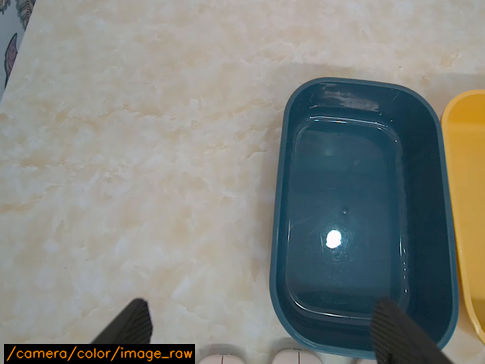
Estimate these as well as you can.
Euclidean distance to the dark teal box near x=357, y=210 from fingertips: 27.1 cm
